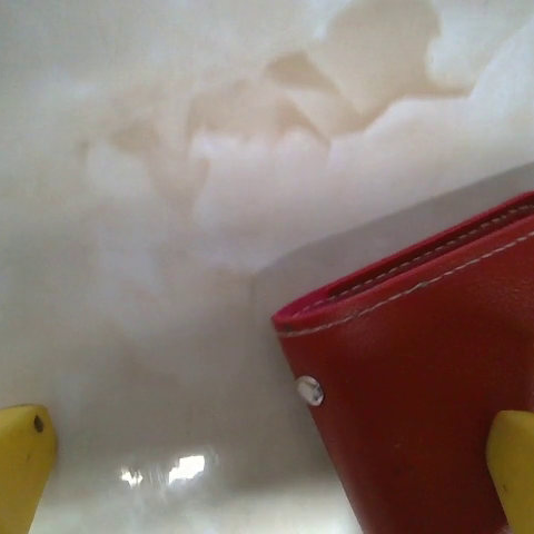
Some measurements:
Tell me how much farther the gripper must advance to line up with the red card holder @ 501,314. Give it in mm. Close to 6 millimetres.
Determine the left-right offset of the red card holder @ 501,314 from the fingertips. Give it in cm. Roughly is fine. From here, 5 centimetres to the right.
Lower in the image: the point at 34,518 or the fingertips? In the image, the point at 34,518 appears lower than the fingertips.
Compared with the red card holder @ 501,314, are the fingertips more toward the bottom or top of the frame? The fingertips are closer to the bottom edge than the red card holder @ 501,314.
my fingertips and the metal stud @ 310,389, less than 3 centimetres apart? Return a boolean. True
